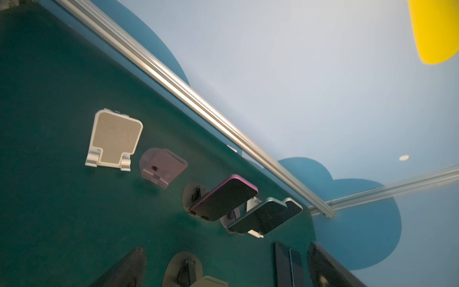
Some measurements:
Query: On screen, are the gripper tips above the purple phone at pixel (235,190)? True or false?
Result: false
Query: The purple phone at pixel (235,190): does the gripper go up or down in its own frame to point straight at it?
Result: down
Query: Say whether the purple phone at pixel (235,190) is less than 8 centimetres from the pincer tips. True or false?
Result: false
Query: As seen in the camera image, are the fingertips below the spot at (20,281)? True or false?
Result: false
